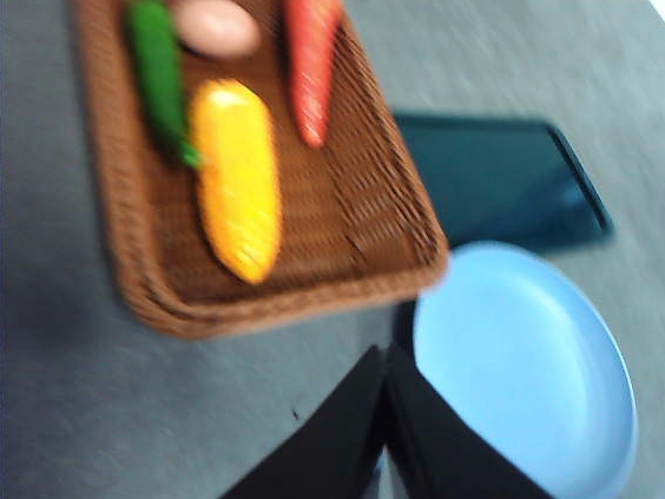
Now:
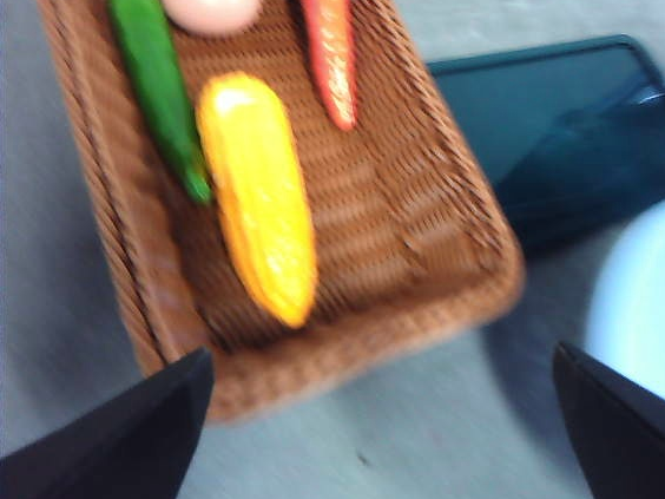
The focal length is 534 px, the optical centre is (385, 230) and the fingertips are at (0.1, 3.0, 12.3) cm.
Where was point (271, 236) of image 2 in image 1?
[245, 206]
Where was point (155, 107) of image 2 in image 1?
[155, 97]
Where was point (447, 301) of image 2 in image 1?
[388, 277]
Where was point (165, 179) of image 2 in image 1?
[152, 157]
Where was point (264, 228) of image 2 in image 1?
[241, 199]
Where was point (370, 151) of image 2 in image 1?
[331, 167]
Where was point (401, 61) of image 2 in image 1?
[368, 98]
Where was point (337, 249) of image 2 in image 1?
[294, 238]
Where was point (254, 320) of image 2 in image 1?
[213, 282]
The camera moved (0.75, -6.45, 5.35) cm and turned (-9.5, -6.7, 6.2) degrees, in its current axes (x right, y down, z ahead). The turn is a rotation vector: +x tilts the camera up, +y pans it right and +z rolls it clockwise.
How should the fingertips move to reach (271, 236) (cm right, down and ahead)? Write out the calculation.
Match in image 1: (245, 206)
Lens distortion: small
Corrected for the turn = (245, 206) rotated by (9.5, 6.7, -6.2) degrees = (302, 130)
Parallax in y = 130 − 236 = -106 px
Pixels from centre = 130 − 230 = -100 px
Depth = (focal length × move down − pixels from centre × move ahead) ÷ parallax = (534 × (-6.45) − (-100) × 5.35) ÷ (-106) = (-3444.3 − (-535)) ÷ (-106) = -2909.3 ÷ (-106) = 27.4 cm
Right of the camera = (x − centre x) × depth ÷ focal length = (271 − 385) × 27.4 ÷ 534 = -5.8 cm
Down from the camera = (y − centre y) × depth ÷ focal length = (236 − 230) × 27.4 ÷ 534 = 0.3 cm
Offset = (right, down, depth) − fingertips = (-5.8, 0.3, 27.4) − (0.1, 3.0, 12.3) = (-5.9, -2.7, 15.1) cm
If I closed now, would that point be between the fingertips? no
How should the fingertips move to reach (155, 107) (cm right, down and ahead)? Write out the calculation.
Match in image 1: (155, 97)
Lens distortion: small
Corrected for the turn = (155, 97) rotated by (9.5, 6.7, -6.2) degrees = (198, 30)
Parallax in y = 30 − 107 = -77 px
Pixels from centre = 30 − 230 = -200 px
Depth = (focal length × move down − pixels from centre × move ahead) ÷ parallax = (534 × (-6.45) − (-200) × 5.35) ÷ (-77) = (-3444.3 − (-1070)) ÷ (-77) = -2374.3 ÷ (-77) = 30.8 cm
Right of the camera = (x − centre x) × depth ÷ focal length = (155 − 385) × 30.8 ÷ 534 = -13.3 cm
Down from the camera = (y − centre y) × depth ÷ focal length = (107 − 230) × 30.8 ÷ 534 = -7.1 cm
Offset = (right, down, depth) − fingertips = (-13.3, -7.1, 30.8) − (0.1, 3.0, 12.3) = (-13.4, -10.1, 18.5) cm
If I closed now, would that point be between the fingertips? no
